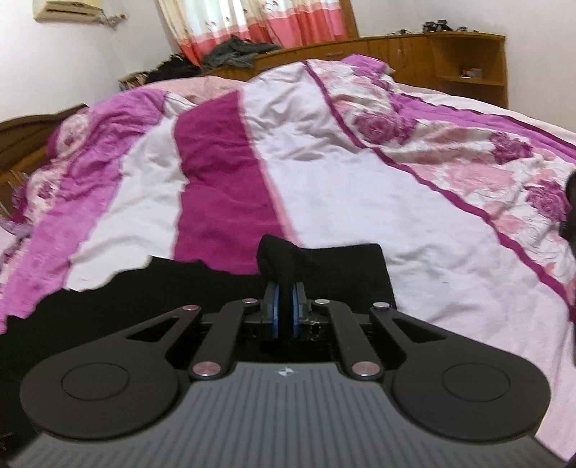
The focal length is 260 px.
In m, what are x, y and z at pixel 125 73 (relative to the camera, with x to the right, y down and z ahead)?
(-1.712, -1.599, 2.128)

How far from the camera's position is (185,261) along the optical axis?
1.201 ft

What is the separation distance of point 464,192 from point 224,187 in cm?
41.0

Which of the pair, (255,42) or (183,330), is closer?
(183,330)

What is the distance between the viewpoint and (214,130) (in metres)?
0.591

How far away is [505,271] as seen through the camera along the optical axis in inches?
7.81

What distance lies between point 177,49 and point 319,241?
2749 mm

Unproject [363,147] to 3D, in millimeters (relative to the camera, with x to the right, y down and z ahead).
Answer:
(142, -147, 479)

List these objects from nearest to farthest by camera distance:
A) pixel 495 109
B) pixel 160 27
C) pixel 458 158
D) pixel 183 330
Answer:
pixel 183 330 < pixel 458 158 < pixel 495 109 < pixel 160 27

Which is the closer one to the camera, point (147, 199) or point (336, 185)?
point (336, 185)

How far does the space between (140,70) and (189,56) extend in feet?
2.078

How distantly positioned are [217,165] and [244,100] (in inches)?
8.19

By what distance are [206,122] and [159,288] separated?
0.444 metres

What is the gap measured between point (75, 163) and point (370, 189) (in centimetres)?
115.6

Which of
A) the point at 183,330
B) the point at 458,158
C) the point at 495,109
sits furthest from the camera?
the point at 495,109

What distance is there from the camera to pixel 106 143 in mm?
876

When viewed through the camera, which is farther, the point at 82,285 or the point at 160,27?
the point at 160,27

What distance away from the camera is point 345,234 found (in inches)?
11.64

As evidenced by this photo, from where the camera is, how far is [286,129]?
1.926 ft

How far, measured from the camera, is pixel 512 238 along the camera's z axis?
222 millimetres

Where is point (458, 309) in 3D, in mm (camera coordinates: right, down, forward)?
(147, 72, 190)

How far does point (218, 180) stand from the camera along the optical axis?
0.530m

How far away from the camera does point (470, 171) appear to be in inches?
13.40
